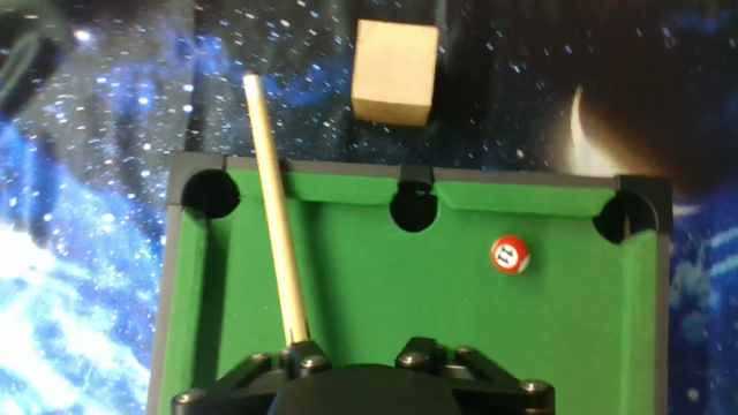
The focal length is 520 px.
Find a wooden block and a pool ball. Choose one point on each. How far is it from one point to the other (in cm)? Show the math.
Wooden block: pixel (396, 46), depth ≈ 37.7 cm
Pool ball: pixel (511, 254), depth ≈ 34.3 cm
Gap in the image plane ≈ 16.4 cm
Depth gap = 37.7 − 34.3 = 3.4 cm
Straight-line distance = √(gap in the image plane² + depth gap²) = √(16.4² + 3.4²) = 16.7 cm
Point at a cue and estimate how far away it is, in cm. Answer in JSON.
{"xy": [278, 219], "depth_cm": 34.5}
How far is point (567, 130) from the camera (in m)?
0.43
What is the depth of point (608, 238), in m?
0.37
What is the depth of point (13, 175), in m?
0.43
